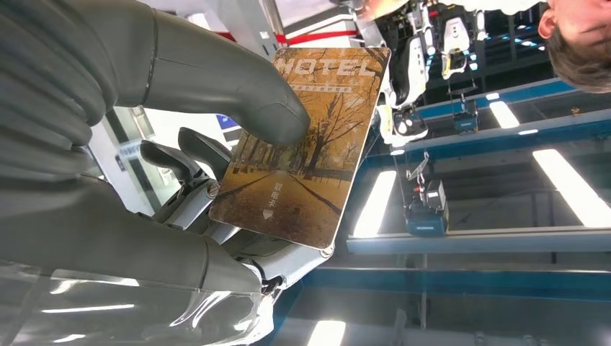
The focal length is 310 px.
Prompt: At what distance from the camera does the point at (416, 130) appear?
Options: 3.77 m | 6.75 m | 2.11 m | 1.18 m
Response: 2.11 m

